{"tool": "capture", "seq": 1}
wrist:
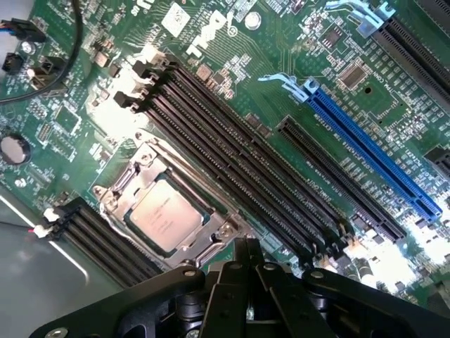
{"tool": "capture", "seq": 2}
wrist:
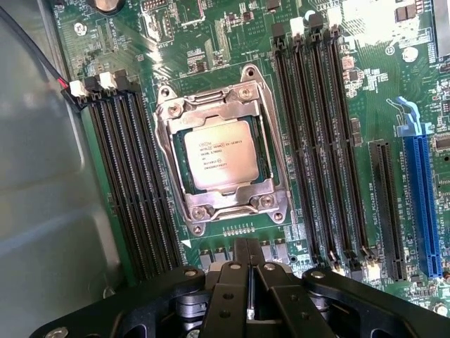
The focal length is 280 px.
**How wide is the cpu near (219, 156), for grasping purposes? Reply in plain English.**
The true width of the cpu near (219, 156) is 4.4 centimetres.

